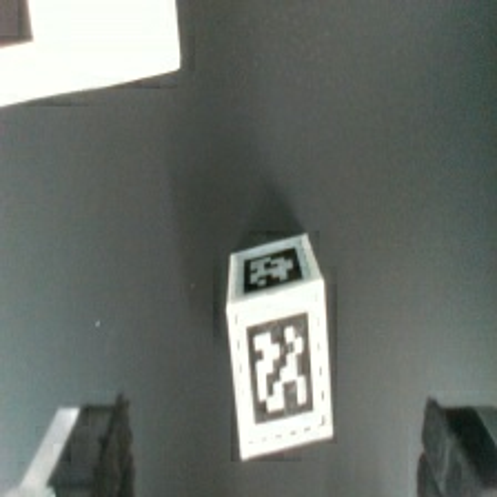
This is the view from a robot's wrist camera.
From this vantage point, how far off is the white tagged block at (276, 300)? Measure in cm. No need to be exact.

approximately 11 cm

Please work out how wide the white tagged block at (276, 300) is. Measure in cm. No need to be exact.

approximately 3 cm

